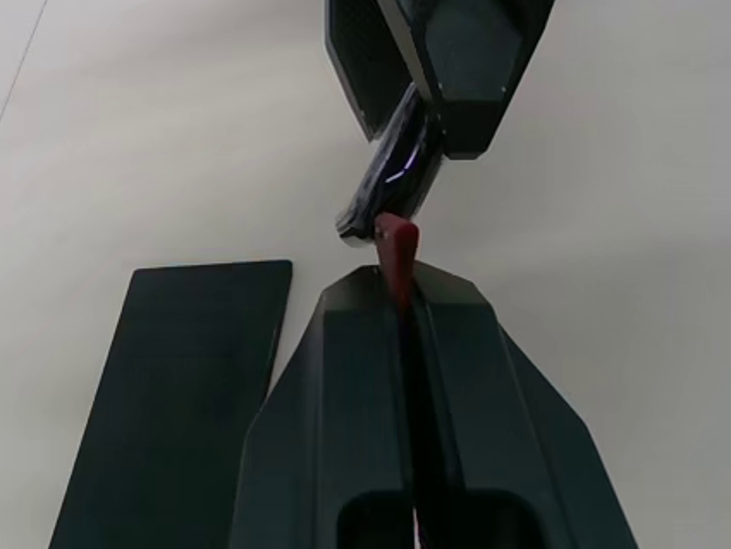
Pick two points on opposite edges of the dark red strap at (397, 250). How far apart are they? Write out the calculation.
Physical size ≈ 1.1 cm
Edges: (397, 217), (397, 307)
Size in pixels = 307 - 217 = 90 px
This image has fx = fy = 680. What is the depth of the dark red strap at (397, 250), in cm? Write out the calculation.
Distance from the camera = focal length * physical size / size in pixels = 680 * 1.1 / 90 = 8.3 cm
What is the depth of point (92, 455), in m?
0.222
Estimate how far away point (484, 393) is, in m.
0.067
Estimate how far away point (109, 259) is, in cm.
26.4
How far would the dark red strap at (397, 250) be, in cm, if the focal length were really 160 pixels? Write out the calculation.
Distance from the camera = focal length * physical size / size in pixels = 160 * 1.1 / 90 = 2.0 cm
